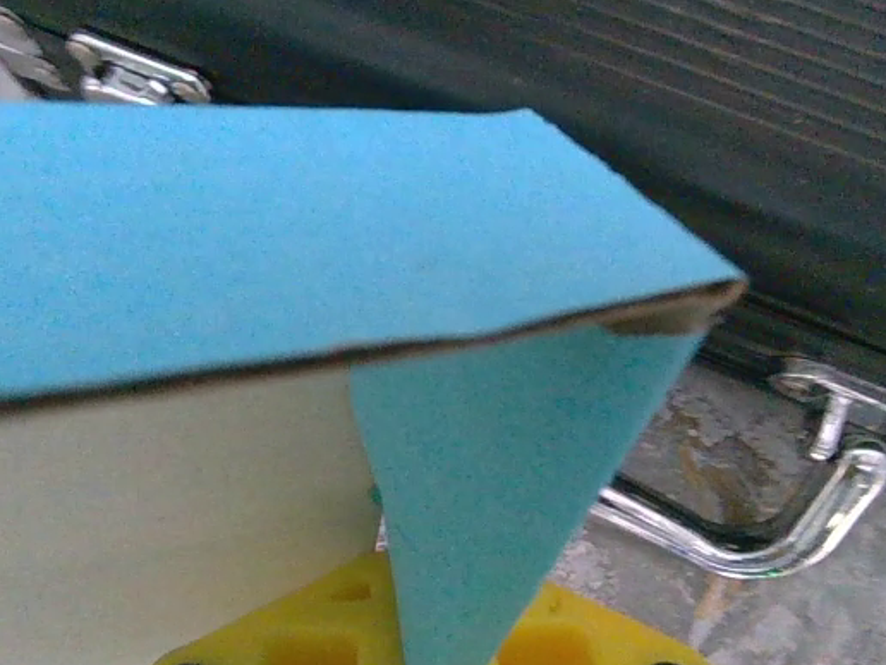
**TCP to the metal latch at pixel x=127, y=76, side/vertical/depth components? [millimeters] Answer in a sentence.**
The end effector reaches the metal latch at pixel x=127, y=76 with its fingertips after moving 52 mm to the left, 63 mm up and 56 mm forward.

